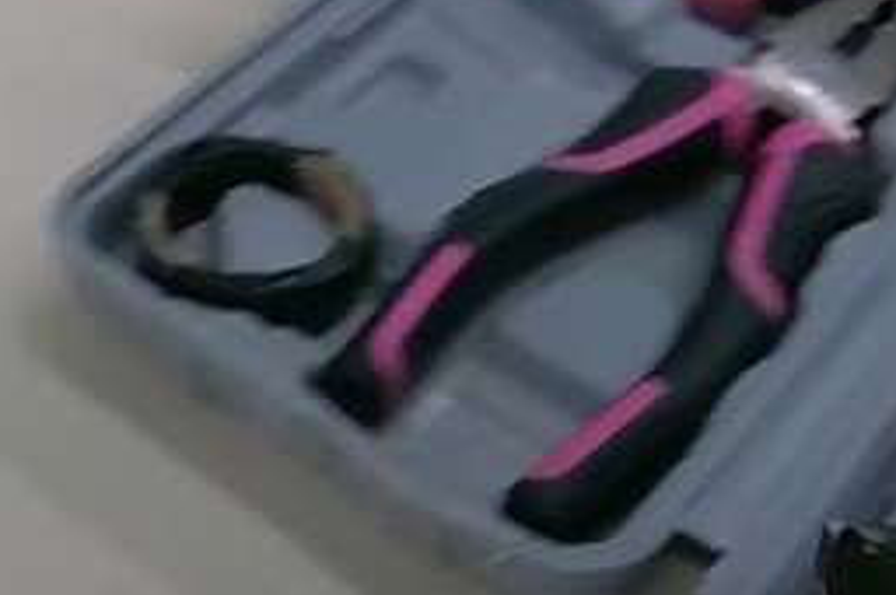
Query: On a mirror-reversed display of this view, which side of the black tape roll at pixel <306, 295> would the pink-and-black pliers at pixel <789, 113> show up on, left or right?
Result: left
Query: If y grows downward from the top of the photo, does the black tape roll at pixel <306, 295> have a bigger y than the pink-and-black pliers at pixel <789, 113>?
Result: yes
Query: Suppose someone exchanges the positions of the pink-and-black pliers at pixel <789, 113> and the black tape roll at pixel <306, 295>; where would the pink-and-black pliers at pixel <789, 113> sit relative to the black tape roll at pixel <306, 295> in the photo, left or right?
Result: left
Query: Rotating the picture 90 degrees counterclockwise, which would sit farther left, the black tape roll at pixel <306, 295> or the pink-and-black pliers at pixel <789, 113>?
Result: the pink-and-black pliers
